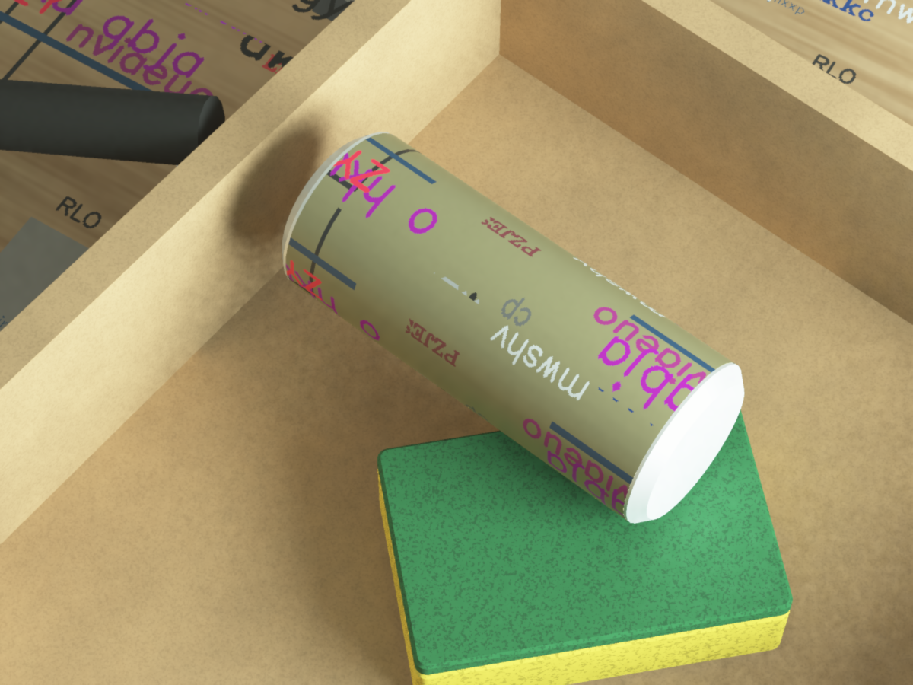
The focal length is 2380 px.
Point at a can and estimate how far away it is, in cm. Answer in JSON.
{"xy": [512, 325], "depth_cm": 65.7}
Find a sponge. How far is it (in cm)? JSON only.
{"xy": [572, 567], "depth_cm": 67.5}
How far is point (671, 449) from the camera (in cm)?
64.2
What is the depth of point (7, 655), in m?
0.694
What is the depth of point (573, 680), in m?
0.687
